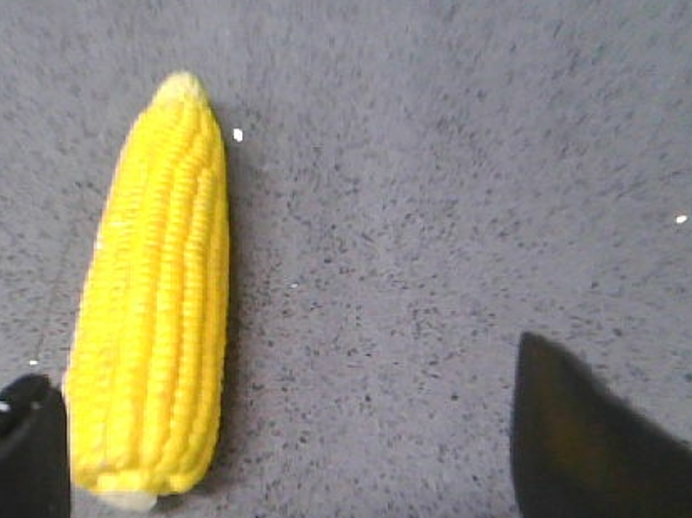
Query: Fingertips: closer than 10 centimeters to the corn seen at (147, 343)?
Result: No.
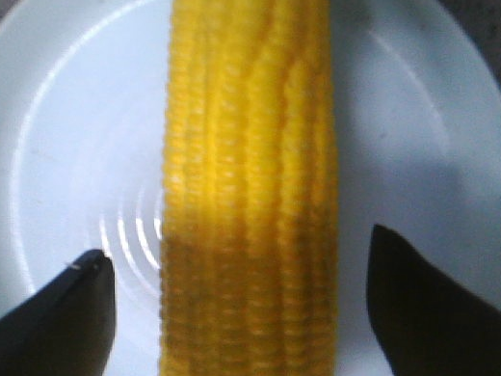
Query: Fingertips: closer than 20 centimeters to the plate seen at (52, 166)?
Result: Yes.
